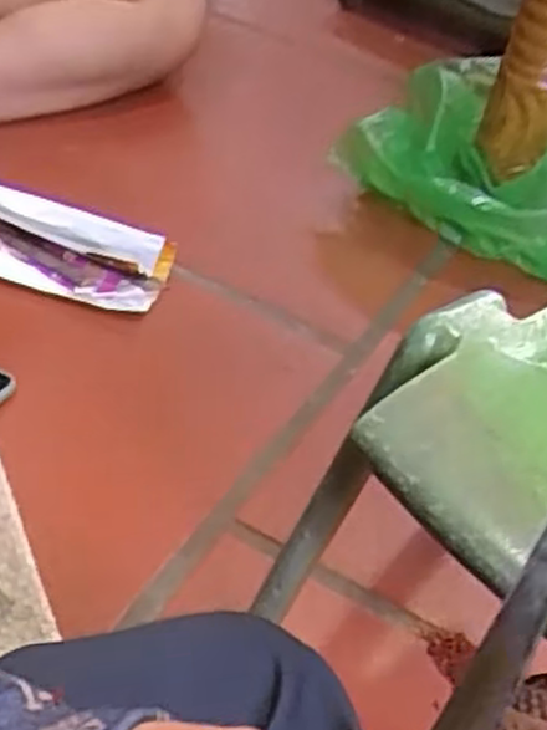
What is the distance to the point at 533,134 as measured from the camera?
1.045 metres

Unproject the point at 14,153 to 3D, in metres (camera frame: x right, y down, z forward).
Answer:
(-0.285, -0.228, 1.104)

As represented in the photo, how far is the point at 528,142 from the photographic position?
41.39 inches

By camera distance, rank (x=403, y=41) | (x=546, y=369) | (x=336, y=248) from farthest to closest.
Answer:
1. (x=403, y=41)
2. (x=336, y=248)
3. (x=546, y=369)

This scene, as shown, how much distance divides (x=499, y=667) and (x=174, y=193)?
1029mm

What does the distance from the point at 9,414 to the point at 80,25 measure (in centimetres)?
47.4

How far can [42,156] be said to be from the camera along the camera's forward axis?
3.624 ft

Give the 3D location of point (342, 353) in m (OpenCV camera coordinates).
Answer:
(0.060, -0.008, 0.887)

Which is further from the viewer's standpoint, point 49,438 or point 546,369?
point 49,438

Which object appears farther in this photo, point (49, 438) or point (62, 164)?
point (62, 164)

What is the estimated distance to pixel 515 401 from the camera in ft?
1.567

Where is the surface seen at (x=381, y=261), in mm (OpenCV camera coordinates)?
(110, -103, 1057)

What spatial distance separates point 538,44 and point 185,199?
0.395 m

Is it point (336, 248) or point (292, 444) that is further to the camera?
point (336, 248)

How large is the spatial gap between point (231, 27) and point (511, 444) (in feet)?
3.458

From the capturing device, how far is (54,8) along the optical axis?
3.495 ft

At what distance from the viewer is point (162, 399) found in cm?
84.8

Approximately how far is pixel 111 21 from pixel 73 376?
449 mm

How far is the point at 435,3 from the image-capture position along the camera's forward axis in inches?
51.88

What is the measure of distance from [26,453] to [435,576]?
0.356 m

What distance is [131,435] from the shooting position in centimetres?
84.7

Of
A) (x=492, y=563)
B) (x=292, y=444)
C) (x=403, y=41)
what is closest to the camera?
(x=492, y=563)

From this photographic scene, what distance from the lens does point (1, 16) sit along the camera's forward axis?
107.5 centimetres
